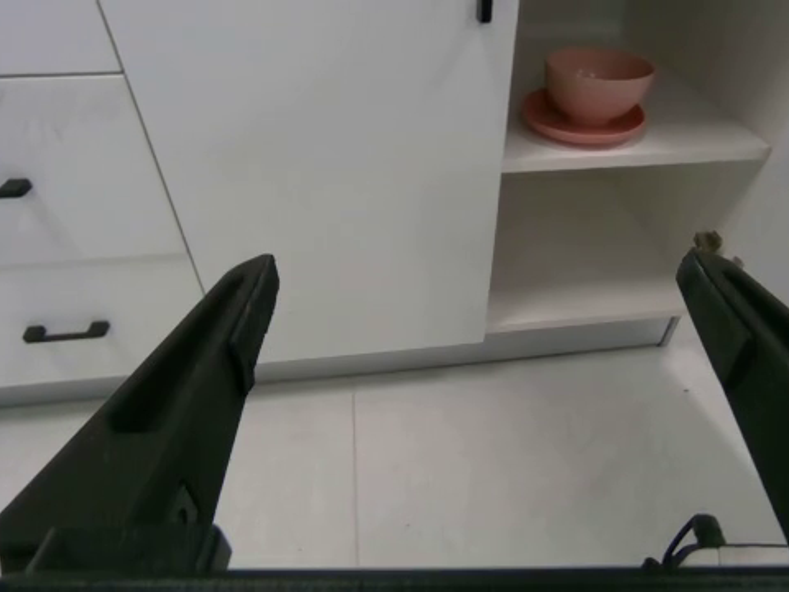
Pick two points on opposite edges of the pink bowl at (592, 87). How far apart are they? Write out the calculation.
True span: about 13.1 cm
Endpoints: (546, 87), (648, 87)
Apparent span = 648 - 546 = 102 px
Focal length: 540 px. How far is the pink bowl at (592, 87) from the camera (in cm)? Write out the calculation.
Depth = focal length * true span / apparent span = 540 * 13.1 / 102 = 69.4 cm
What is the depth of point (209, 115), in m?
0.567
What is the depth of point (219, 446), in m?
0.094
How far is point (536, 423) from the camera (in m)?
0.870
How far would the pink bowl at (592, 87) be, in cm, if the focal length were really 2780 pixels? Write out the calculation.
Depth = focal length * true span / apparent span = 2780 * 13.1 / 102 = 357.0 cm
